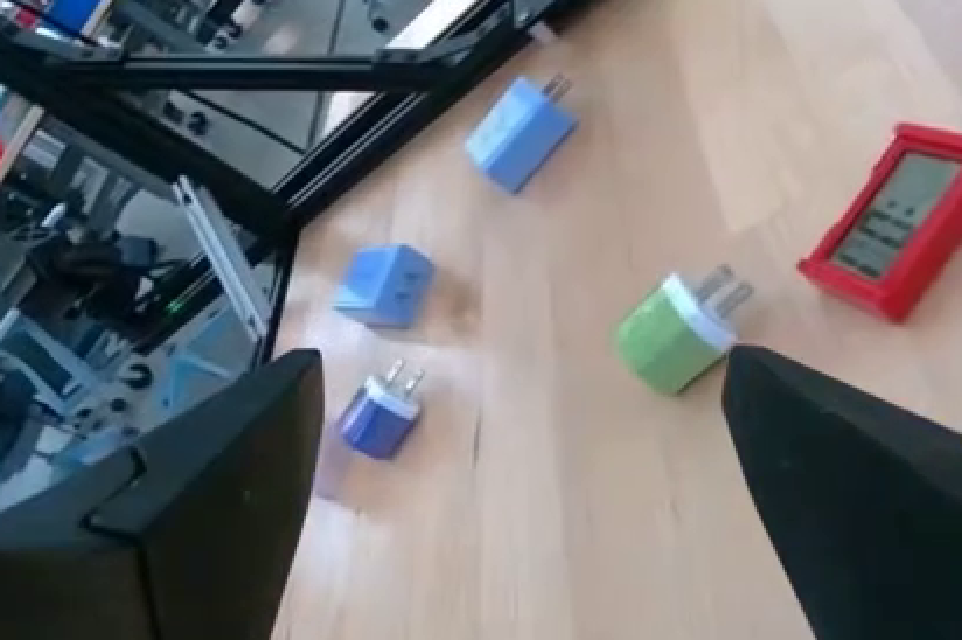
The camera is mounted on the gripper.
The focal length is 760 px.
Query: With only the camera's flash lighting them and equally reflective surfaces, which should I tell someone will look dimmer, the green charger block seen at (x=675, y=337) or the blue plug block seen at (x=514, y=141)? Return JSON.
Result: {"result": "the blue plug block"}
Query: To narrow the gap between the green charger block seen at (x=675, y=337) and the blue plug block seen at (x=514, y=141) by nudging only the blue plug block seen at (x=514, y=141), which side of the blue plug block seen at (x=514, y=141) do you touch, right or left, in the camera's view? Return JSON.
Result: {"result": "left"}
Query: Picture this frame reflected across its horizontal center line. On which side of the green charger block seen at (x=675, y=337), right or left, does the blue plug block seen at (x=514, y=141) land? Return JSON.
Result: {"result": "left"}
